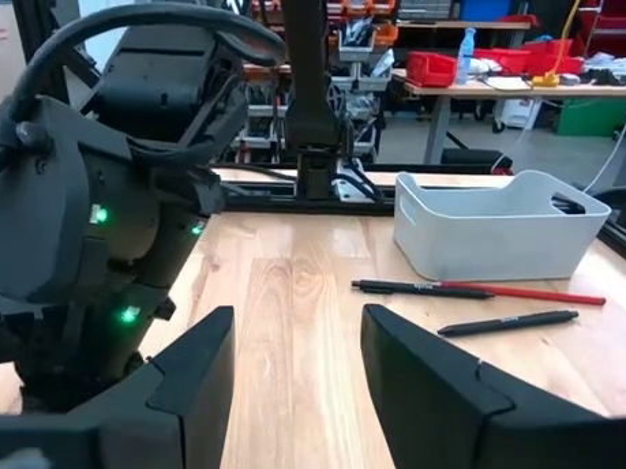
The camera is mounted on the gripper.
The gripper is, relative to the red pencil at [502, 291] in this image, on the left.
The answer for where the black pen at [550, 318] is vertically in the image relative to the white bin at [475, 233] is down.
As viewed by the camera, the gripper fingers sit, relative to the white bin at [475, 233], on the left.
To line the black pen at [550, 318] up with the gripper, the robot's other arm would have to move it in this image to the left.
